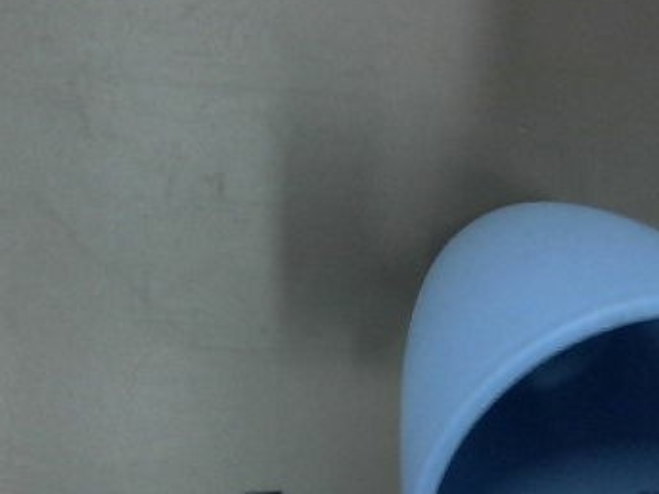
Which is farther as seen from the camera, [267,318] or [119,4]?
[267,318]

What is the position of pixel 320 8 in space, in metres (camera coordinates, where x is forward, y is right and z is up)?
(0.209, -0.002, 0.056)

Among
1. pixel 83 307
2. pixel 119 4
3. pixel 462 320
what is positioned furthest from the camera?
pixel 83 307

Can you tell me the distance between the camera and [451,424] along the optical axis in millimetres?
123

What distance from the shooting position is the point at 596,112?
0.215 m

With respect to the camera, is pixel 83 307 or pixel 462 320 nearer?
pixel 462 320

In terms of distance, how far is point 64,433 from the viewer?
240 millimetres

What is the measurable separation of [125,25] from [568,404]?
14.4cm

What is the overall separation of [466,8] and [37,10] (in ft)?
0.328

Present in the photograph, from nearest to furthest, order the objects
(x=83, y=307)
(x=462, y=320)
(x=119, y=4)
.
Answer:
(x=462, y=320), (x=119, y=4), (x=83, y=307)

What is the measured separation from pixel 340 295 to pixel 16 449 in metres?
0.095

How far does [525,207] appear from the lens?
0.215 metres

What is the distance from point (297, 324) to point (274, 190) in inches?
1.42

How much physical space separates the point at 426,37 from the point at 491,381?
112 millimetres

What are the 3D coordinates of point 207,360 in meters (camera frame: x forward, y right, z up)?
(0.234, -0.031, -0.030)

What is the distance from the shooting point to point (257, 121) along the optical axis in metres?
0.216

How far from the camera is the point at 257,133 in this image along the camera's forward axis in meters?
0.217

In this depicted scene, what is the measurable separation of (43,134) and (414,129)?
0.294 feet

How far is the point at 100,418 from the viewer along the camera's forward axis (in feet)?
0.784

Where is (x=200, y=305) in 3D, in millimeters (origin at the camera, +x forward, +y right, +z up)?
(230, -33, -15)

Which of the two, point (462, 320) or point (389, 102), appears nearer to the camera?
point (462, 320)

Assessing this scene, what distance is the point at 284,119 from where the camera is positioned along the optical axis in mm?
216

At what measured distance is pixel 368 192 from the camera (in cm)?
22.1
